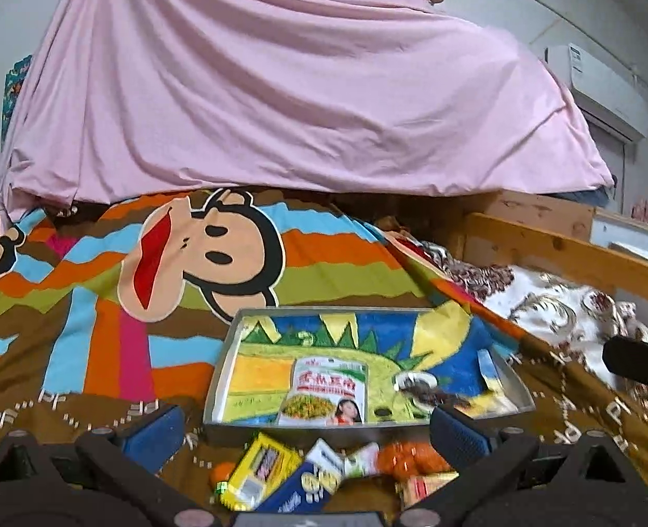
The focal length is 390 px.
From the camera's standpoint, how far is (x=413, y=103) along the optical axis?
798mm

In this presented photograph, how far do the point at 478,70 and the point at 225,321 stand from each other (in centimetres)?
79.3

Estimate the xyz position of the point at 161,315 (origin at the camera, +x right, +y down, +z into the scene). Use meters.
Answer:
(-0.228, 0.069, 0.506)

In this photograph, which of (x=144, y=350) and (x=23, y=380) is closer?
(x=23, y=380)

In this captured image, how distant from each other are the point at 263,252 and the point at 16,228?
1.744 ft

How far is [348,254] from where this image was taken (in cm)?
69.7

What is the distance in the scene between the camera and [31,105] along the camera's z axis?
26.62 inches

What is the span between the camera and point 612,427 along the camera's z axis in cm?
30.6

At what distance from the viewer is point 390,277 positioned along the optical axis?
2.187 feet

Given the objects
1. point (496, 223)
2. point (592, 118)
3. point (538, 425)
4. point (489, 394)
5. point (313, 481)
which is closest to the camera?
point (313, 481)

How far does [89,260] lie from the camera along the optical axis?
0.554 meters

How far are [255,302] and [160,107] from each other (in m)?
0.570

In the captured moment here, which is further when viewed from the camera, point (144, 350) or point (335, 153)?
point (335, 153)

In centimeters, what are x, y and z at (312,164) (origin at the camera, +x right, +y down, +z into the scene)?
(-2.4, -21.4, 81.3)

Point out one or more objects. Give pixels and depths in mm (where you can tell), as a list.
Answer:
- dark snack [429, 396]
- tray [221, 370]: 432 mm
- bean packet [328, 393]: 412 mm

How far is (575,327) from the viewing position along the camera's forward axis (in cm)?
50.2

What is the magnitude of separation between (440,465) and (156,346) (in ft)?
1.194

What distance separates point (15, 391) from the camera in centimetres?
26.3
